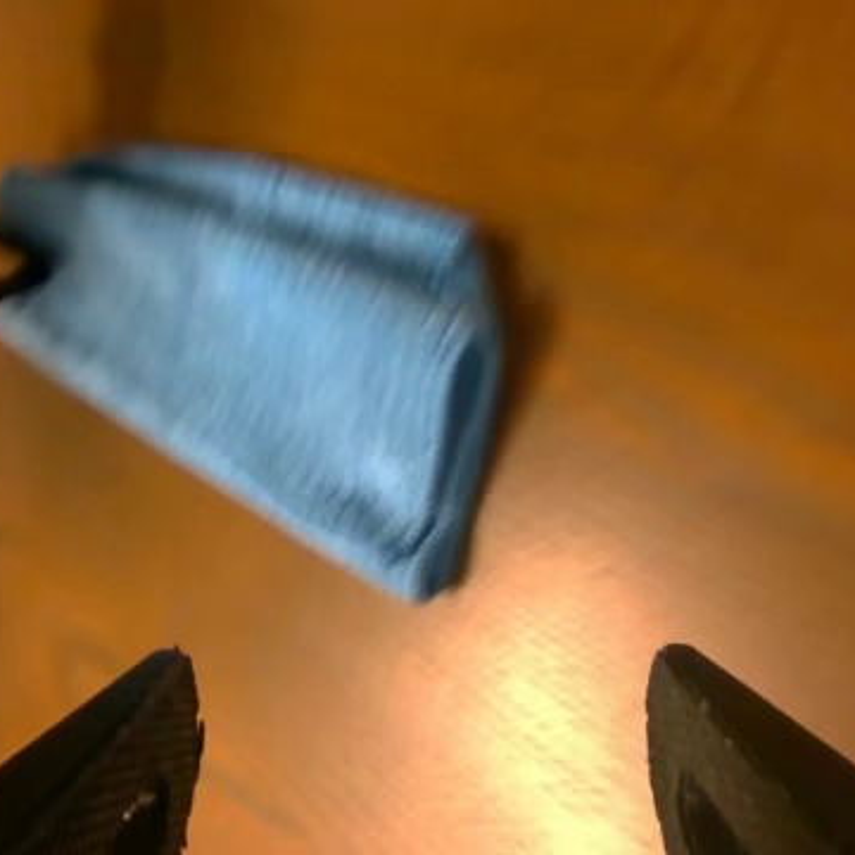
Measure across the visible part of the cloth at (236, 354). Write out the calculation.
True size ~ 12.5 cm
Opposite edges: (202, 474), (291, 166)
Size in pixels = sqrt((291 - 202)**2 + (474 - 166)**2) = 321 px
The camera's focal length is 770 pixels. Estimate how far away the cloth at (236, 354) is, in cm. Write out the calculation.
Distance = focal length * true size / size in pixels = 770 * 12.5 / 321 = 30.0 cm
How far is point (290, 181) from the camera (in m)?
0.282
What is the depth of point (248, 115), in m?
0.305
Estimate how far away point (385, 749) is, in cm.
25.3
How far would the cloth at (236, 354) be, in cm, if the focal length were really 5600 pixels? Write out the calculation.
Distance = focal length * true size / size in pixels = 5600 * 12.5 / 321 = 218.1 cm
